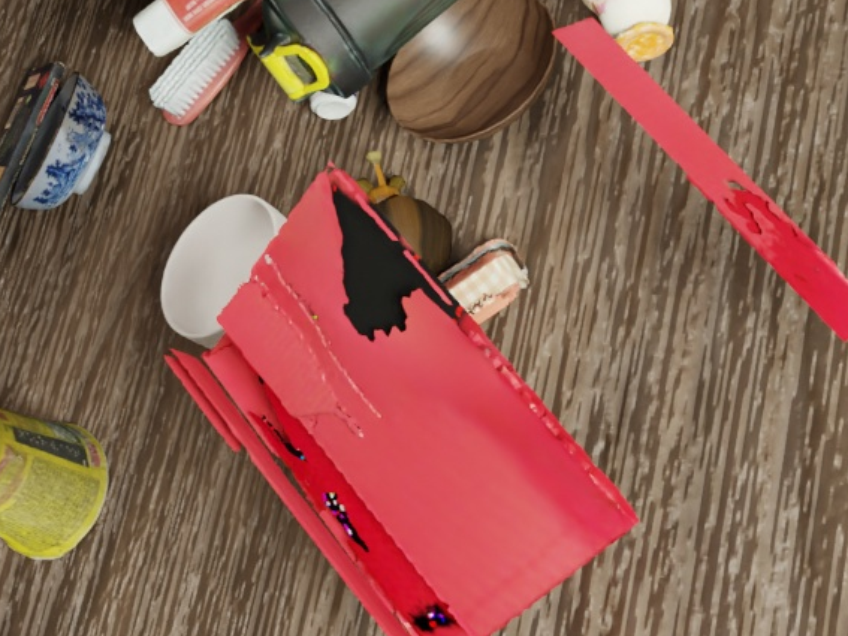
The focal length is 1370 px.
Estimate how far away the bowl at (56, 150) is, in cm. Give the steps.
Opposite edges: (91, 84), (21, 209)
Actual size ≈ 11.0 cm
Apparent size = √((91 − 21)² + (209 − 84)²) = 143 px
Depth = focal length × actual size ÷ apparent size = 1370 × 11.0 ÷ 143 = 105.4 cm
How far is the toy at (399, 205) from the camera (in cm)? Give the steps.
Opposite edges: (366, 159), (451, 260)
Actual size ≈ 8.6 cm
Apparent size = √((451 − 366)² + (260 − 159)²) = 132 px
Depth = focal length × actual size ÷ apparent size = 1370 × 8.6 ÷ 132 = 89.3 cm
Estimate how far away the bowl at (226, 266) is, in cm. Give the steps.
Opposite edges: (253, 194), (177, 334)
Actual size ≈ 10.8 cm
Apparent size = √((253 − 177)² + (334 − 194)²) = 159 px
Depth = focal length × actual size ÷ apparent size = 1370 × 10.8 ÷ 159 = 93.1 cm
